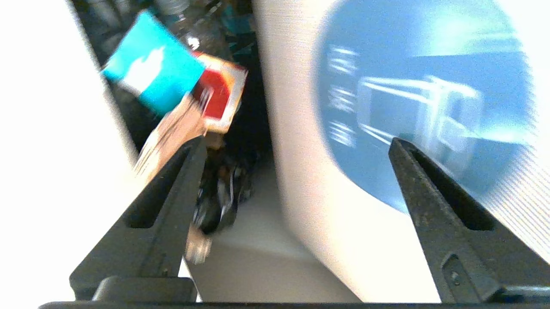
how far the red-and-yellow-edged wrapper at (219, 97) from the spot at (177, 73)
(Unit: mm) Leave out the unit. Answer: 131
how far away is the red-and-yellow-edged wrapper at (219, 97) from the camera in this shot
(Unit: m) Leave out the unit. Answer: 0.303
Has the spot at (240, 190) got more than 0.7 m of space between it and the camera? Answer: No
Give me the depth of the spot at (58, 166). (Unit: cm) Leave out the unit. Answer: 12.9
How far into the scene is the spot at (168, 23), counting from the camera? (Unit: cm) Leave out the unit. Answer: 24.9
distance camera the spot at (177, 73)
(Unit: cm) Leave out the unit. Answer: 17.2
